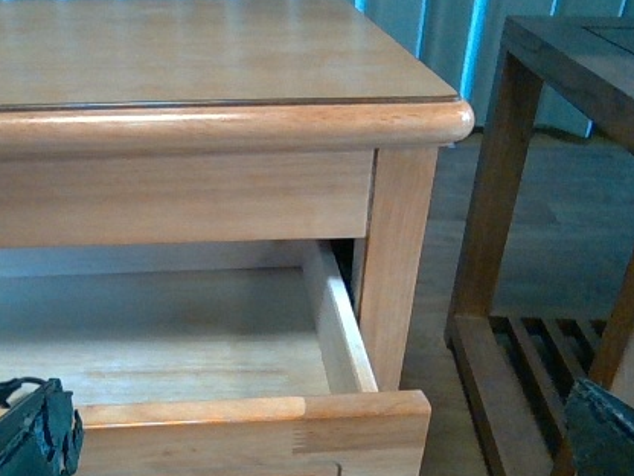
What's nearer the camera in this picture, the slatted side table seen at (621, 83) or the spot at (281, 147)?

spot at (281, 147)

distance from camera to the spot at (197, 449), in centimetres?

26.9

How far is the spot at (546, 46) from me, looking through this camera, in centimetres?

62.8

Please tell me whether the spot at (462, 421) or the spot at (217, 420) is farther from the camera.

spot at (462, 421)

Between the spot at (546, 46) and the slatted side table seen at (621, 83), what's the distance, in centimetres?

14.4

